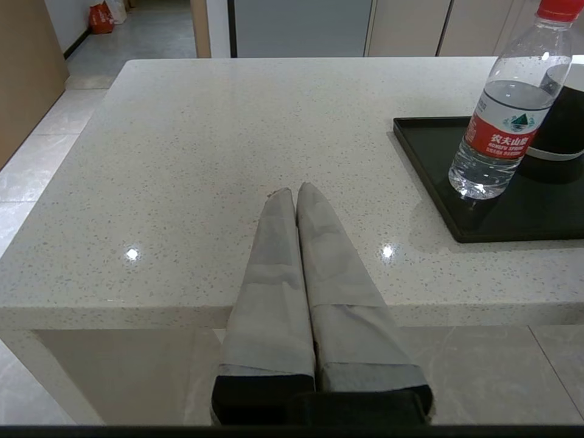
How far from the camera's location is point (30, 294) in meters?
0.350

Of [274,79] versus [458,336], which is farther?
[458,336]

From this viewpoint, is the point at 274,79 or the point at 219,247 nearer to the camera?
the point at 219,247

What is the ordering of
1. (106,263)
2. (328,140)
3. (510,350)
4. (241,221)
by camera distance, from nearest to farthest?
(106,263)
(241,221)
(328,140)
(510,350)

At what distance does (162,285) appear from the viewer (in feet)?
1.189

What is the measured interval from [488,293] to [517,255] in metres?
0.069

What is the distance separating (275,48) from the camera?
1.886 m

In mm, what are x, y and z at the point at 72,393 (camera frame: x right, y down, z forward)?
(-280, 223, 467)

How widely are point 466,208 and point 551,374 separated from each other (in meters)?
1.106

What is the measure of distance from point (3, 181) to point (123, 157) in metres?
2.017

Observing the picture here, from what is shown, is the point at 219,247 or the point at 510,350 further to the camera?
the point at 510,350

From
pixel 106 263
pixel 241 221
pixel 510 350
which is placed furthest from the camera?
pixel 510 350

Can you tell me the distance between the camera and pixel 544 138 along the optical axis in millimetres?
526

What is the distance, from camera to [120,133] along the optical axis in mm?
560

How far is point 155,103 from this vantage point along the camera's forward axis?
0.639 meters

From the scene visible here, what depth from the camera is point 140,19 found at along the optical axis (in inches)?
168.25

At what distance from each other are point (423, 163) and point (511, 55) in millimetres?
157

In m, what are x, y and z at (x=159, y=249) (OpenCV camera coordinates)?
(-0.139, 0.032, 0.394)

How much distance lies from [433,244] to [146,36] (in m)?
4.236

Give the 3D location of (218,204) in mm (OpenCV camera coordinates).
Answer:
(-87, -16, 451)

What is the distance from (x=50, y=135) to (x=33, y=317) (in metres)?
2.479

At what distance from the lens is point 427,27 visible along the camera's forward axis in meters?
1.894

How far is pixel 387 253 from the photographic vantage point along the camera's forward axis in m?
0.409
